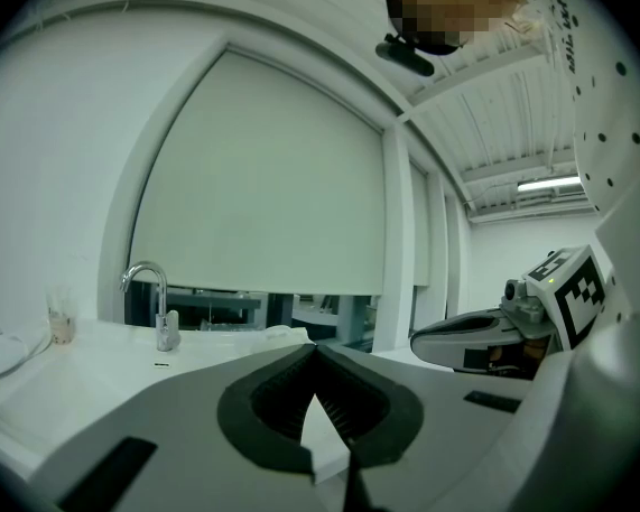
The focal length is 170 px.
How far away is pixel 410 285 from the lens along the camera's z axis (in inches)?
50.12

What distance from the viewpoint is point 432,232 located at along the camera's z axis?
77.70 inches

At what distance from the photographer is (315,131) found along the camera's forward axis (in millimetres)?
995

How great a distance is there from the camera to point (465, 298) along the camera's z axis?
99.59 inches

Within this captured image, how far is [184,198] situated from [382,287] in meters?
1.392

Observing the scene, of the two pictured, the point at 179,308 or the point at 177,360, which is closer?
the point at 177,360

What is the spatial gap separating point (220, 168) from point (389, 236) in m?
1.249

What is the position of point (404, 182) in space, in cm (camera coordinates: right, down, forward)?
(73.5, -64.9, 133.6)

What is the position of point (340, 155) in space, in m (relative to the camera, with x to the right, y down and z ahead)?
(0.148, -0.724, 1.109)

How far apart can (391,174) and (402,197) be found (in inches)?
10.51

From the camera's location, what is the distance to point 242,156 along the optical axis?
72.7cm

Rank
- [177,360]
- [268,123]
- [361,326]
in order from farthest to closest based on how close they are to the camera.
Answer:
[361,326] > [268,123] > [177,360]

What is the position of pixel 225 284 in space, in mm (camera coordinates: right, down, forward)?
(-414, 122, 673)

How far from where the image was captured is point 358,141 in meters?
1.242

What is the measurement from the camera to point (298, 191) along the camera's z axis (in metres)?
0.905

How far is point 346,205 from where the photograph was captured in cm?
111.4

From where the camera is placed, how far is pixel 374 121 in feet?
4.561

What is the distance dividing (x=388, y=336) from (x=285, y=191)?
1253 millimetres

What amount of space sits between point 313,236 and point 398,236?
2.419 ft

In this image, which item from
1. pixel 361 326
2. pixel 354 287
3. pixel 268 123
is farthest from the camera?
pixel 361 326

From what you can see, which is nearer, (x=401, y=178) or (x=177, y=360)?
(x=177, y=360)

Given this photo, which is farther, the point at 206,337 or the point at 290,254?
the point at 290,254

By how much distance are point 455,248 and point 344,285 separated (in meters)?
2.455
